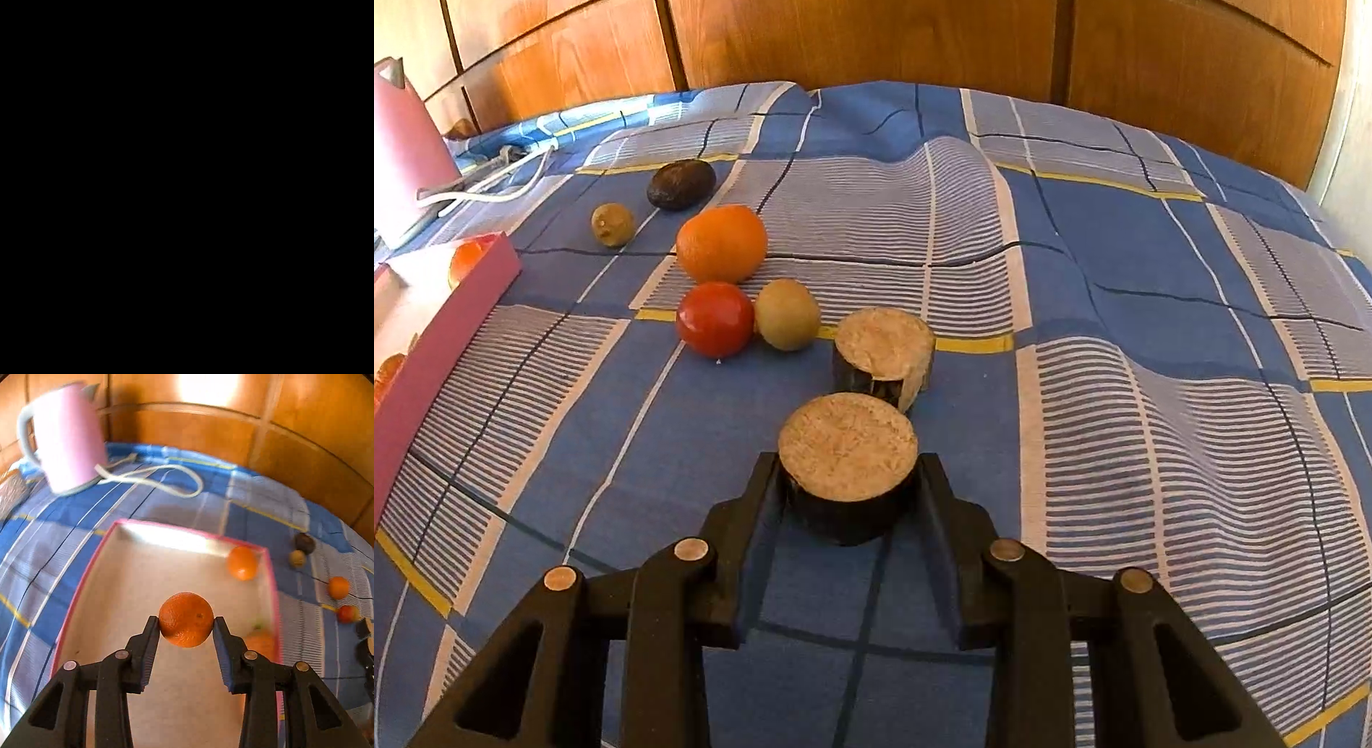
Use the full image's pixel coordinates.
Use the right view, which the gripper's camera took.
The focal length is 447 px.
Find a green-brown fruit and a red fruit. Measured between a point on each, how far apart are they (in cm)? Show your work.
Green-brown fruit: pixel (786, 314), depth ≈ 15.7 cm
Red fruit: pixel (715, 318), depth ≈ 15.8 cm
Offset in the image plane ≈ 2.7 cm
Depth offset = 15.8 - 15.7 = 0.1 cm
Distance = sqrt(offset in the image plane^2 + depth offset^2) = sqrt(2.7^2 + 0.1^2) = 2.7 cm
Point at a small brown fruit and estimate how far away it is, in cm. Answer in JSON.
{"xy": [612, 224], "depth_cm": 22.4}
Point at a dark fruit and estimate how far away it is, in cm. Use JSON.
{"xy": [681, 184], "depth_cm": 24.5}
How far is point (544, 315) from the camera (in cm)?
19.6
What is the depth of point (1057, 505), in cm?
11.5
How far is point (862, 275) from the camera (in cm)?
19.6
